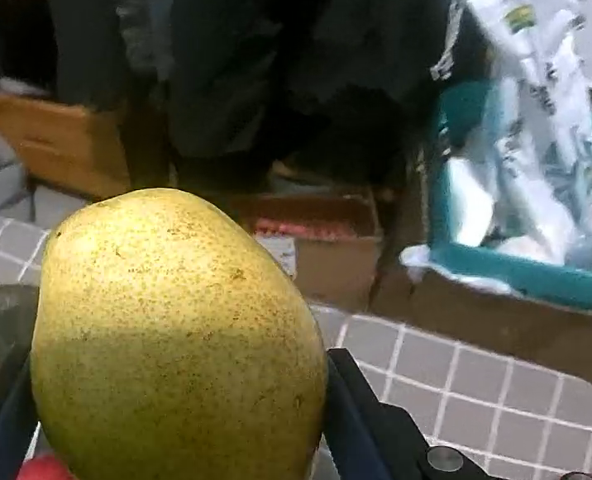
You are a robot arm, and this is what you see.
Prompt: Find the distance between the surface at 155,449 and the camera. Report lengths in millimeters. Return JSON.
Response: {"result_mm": 78}

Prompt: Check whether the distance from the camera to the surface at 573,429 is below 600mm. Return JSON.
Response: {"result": true}

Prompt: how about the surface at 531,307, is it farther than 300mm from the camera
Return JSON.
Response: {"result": true}

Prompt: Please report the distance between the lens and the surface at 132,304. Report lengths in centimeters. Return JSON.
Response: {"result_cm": 8.3}

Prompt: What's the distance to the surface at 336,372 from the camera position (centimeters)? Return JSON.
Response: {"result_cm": 10.6}

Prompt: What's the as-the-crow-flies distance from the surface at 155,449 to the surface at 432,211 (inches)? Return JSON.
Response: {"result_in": 17.7}

